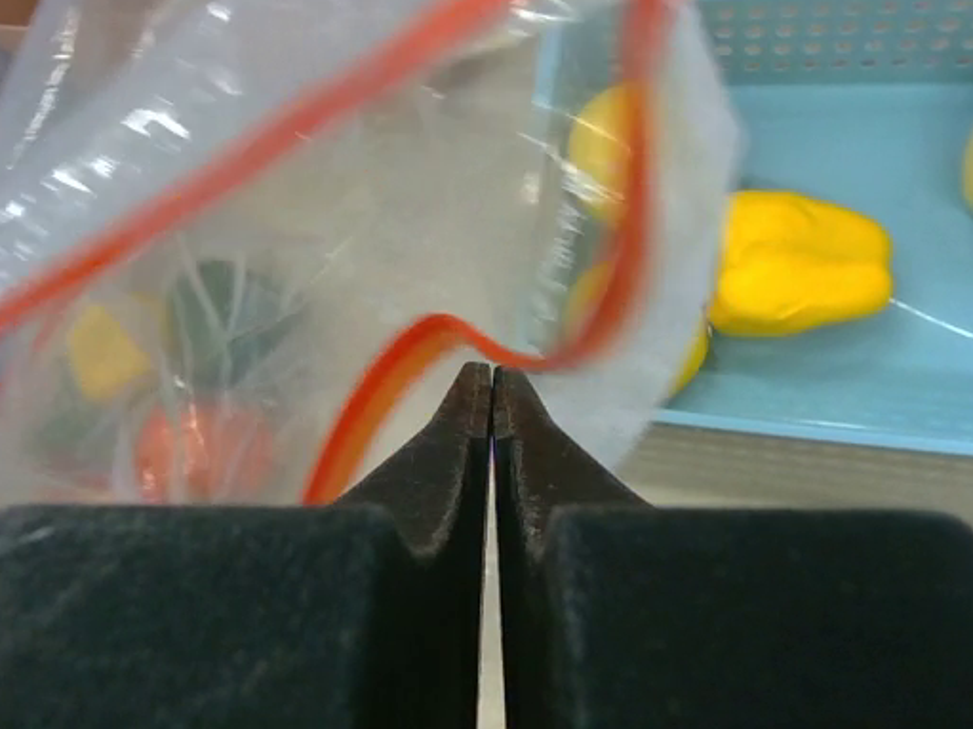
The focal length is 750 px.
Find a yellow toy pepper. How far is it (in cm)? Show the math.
Pixel: (804, 261)
Opposite edges: (800, 195), (800, 332)
Size in pixels = 332 - 195 = 137 px
Actual size ~ 6.4 cm
Distance = focal length * actual size / size in pixels = 750 * 6.4 / 137 = 35.0 cm
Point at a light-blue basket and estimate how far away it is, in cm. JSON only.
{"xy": [863, 80], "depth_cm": 40.5}
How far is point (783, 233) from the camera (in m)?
0.340
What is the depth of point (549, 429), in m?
0.107
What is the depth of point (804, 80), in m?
0.413
